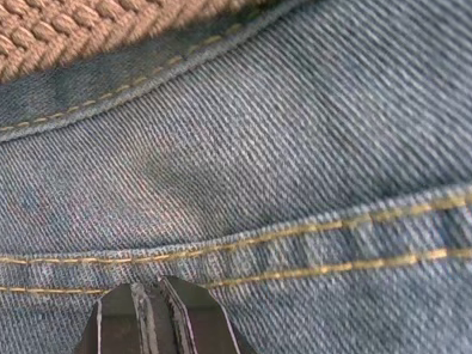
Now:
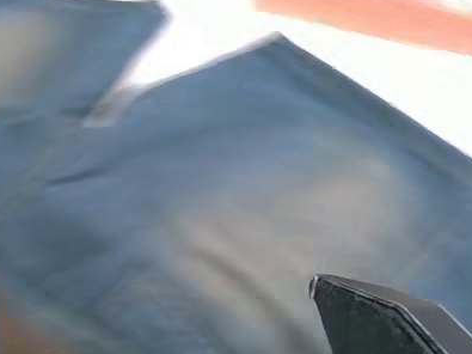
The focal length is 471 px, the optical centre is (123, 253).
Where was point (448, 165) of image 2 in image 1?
out of view
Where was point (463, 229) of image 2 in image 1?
out of view
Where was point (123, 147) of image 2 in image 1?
out of view
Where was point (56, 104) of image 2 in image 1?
out of view
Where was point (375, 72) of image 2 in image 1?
out of view
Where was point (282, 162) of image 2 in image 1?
out of view
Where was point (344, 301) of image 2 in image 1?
on the gripper
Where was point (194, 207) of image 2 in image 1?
out of view
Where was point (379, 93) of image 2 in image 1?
out of view
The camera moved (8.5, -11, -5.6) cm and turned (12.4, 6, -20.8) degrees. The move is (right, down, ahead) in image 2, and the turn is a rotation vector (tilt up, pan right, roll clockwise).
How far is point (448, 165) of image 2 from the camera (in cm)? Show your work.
Same point in image 1: out of view, so can't triangulate
Depth ≈ 27.2 cm
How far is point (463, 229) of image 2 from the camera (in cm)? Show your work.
Same point in image 1: out of view, so can't triangulate
Depth ≈ 24.6 cm
